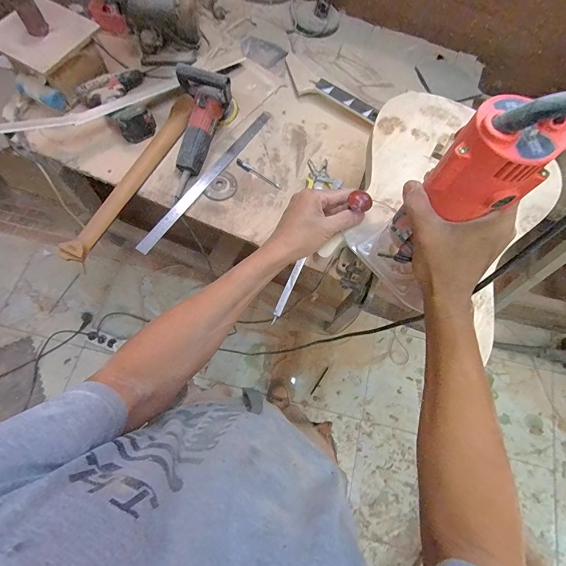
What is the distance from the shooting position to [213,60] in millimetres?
948

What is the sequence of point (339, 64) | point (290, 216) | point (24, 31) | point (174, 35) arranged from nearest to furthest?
point (290, 216)
point (24, 31)
point (174, 35)
point (339, 64)

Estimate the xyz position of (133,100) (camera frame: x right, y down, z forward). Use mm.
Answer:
(-389, -475, 836)

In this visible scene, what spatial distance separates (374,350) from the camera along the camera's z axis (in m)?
1.402

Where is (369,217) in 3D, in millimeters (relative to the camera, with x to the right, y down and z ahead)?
(122, -93, 453)

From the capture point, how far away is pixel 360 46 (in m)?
1.015

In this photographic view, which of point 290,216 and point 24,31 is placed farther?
point 24,31

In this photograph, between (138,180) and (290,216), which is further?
(138,180)

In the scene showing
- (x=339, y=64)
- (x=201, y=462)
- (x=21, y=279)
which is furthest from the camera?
(x=21, y=279)

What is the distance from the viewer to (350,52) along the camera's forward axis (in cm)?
99.7

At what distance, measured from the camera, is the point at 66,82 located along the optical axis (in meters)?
0.809

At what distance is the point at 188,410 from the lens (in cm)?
43.0

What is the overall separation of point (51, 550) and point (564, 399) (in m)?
1.795

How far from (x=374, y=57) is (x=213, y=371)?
1.255 meters

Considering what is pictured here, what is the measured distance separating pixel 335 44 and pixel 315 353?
112.5 centimetres

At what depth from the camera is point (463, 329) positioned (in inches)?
12.13

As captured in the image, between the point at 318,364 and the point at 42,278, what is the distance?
4.152 ft

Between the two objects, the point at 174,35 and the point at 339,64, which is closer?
the point at 174,35

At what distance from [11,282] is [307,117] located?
1428 millimetres

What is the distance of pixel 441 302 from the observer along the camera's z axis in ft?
1.025

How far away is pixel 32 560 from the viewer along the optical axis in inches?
6.45

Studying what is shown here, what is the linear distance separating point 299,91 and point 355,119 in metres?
0.181

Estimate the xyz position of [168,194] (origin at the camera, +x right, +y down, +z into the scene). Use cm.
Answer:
(-28.4, -21.9, 79.6)
